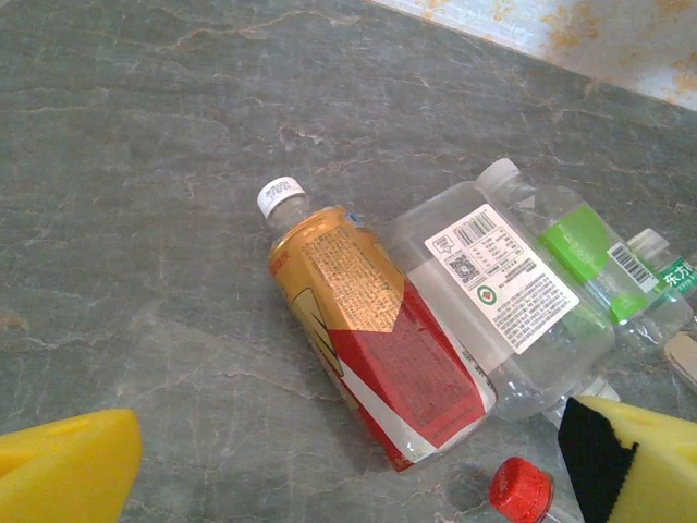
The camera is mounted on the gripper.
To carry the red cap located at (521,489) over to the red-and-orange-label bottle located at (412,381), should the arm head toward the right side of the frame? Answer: no
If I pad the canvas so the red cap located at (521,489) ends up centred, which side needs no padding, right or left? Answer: left
